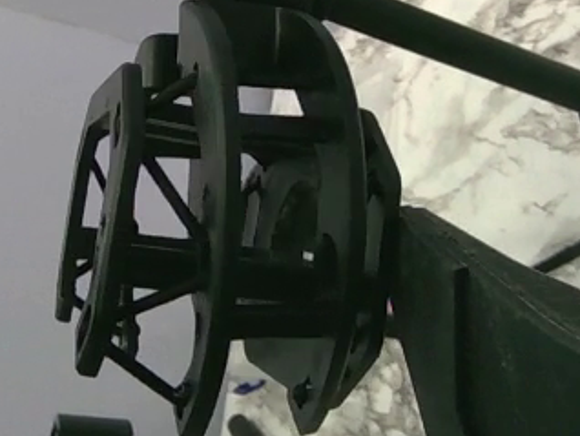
1. What's the distance from my viewpoint to the surface at column 331, row 309?
12.7 cm or so.
2. Tell me how far it is between the surface at column 549, row 407 and the surface at column 440, row 194.
Close to 45.6 cm.
3. What's the depth of the surface at column 336, row 292 in this frame?
12.9 cm from the camera.
4. Estimate the camera's range to the surface at column 283, row 57.
I'd say 14.5 cm.
5. How far does the surface at column 145, row 134 lie from the point of view of this shot?
Around 13.0 cm.
6. Estimate the distance that separates the surface at column 336, row 292 and the surface at column 575, row 433.
Roughly 5.5 cm in a straight line.
7. Compared with the surface at column 440, row 194, is the surface at column 549, row 407 farther from the camera?
No.
8. Can you tell how far the surface at column 575, row 433 is from the camera?
Its depth is about 7.9 cm.
